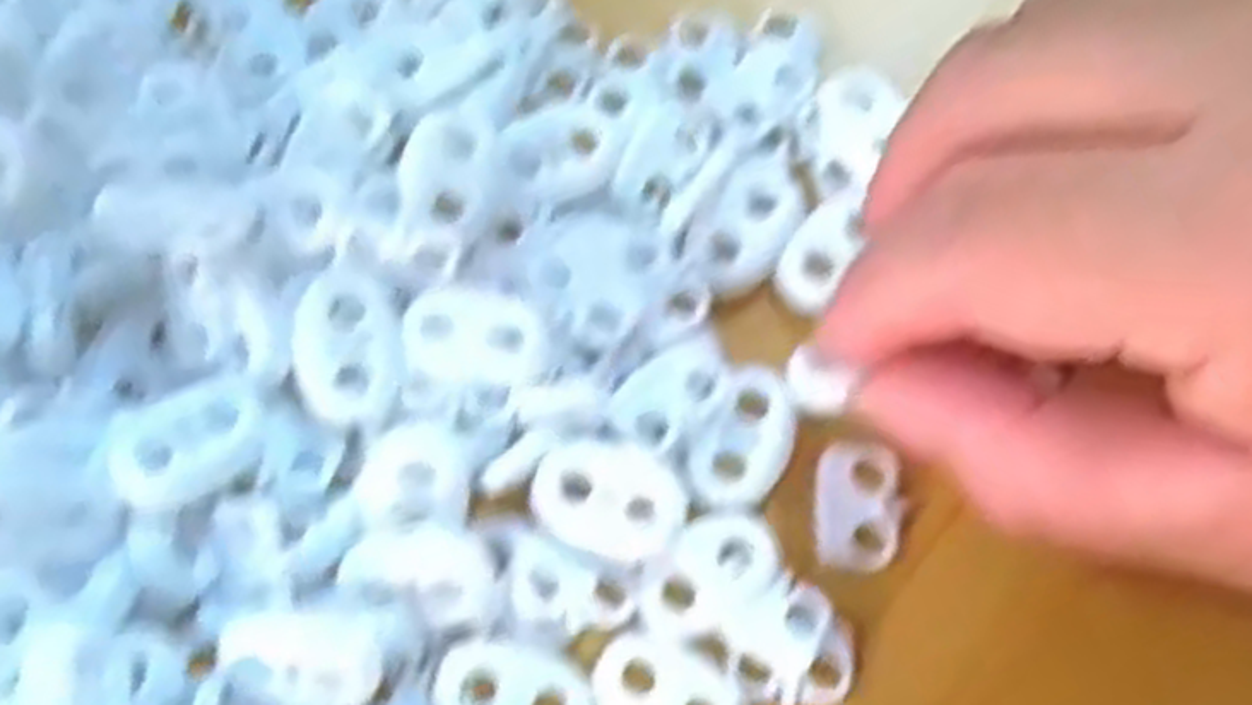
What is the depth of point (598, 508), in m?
0.190
